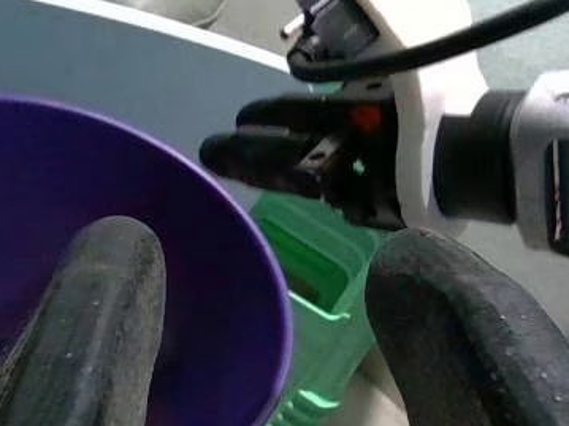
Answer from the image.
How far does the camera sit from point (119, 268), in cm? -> Roughly 7.8 cm.
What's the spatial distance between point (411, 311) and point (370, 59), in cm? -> Roughly 12.5 cm.
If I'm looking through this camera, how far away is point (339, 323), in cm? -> Roughly 86.7 cm.
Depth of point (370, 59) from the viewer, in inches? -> Roughly 7.8 in.
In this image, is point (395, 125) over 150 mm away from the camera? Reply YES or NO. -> YES.
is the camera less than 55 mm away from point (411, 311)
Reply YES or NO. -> NO.
